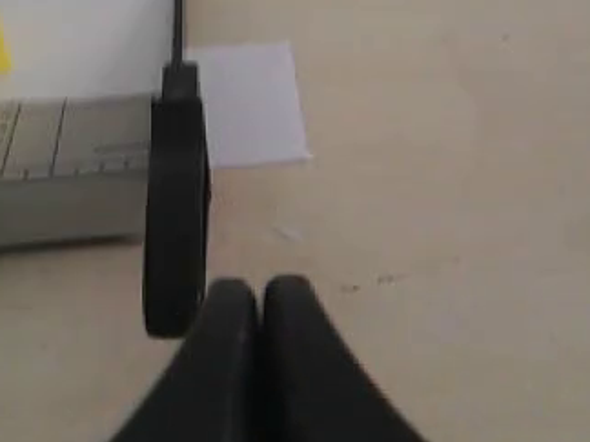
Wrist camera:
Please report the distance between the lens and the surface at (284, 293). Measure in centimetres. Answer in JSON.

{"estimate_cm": 11.4}

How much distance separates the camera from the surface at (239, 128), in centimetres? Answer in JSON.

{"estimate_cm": 43.7}

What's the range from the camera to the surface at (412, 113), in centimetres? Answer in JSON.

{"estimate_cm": 43.9}

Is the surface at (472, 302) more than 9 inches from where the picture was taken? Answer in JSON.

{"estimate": true}

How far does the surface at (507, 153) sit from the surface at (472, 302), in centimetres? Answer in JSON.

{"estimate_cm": 9.3}

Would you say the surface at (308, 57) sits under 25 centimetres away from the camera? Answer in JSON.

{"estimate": false}

